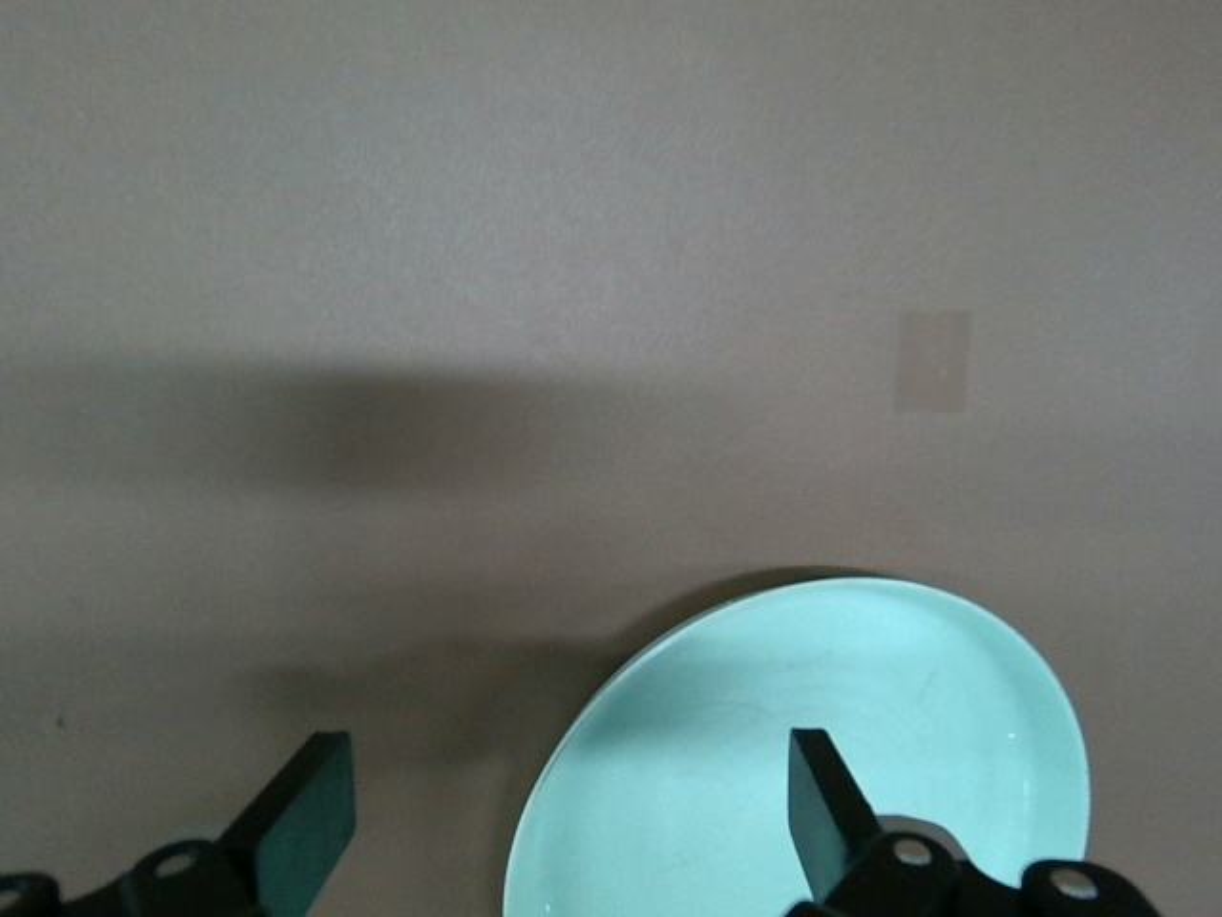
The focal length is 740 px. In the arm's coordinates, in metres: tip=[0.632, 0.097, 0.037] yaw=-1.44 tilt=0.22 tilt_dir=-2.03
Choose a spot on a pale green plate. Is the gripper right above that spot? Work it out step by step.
Pale green plate: pixel (655, 810)
Where the gripper would land: (550, 655)
Error right in the image ≈ 0.029 m
Error up in the image ≈ -0.052 m
Image right, in the arm's axes = (cos(yaw), sin(yaw)) = (cos(-1.44), sin(-1.44)) = (0.130, -0.991)
Image up, in the arm's axes = (-sin(yaw), cos(yaw)) = (0.991, 0.130)
Move = error right * image right + error up * image up = 0.029 * (0.130, -0.991) + (-0.052) * (0.991, 0.130) = (-0.048, -0.035) m
Target = tip + move = (0.632, 0.097) + (-0.048, -0.035) = (0.584, 0.062) m
Distance to move = sqrt((-0.048)^2 + (-0.035)^2) = 0.059 m
Lined up (within 0.02 m)? 0.059 >= 0.02, so no
